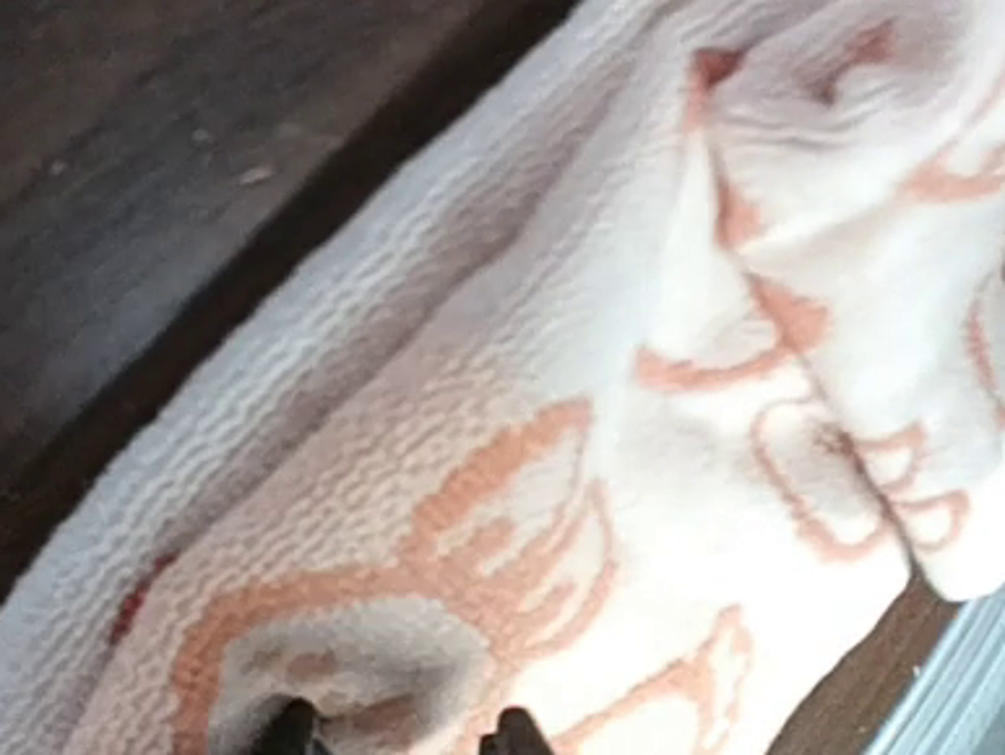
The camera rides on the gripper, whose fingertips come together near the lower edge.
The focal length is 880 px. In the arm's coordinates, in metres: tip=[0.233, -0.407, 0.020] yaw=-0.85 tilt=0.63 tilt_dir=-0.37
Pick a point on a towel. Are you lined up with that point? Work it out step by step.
Towel: at (602, 370)
Spot straight below the gripper: (406, 746)
Error right in the picture ~ 0.020 m
Error up in the picture ~ 0.045 m
Picture right, in the arm's axes = (cos(yaw), sin(yaw)) = (cos(-0.85), sin(-0.85)) = (0.660, -0.751)
Picture up, in the arm's axes = (-sin(yaw), cos(yaw)) = (0.751, 0.660)
Move = error right * picture right + error up * picture up = 0.020 * (0.660, -0.751) + 0.045 * (0.751, 0.660) = (0.047, 0.015) m
Target = tip + move = (0.233, -0.407) + (0.047, 0.015) = (0.280, -0.392) m
Distance to move = sqrt(0.047**2 + 0.015**2) = 0.049 m
Lined up (within 0.02 m)? 0.049 >= 0.02, so no
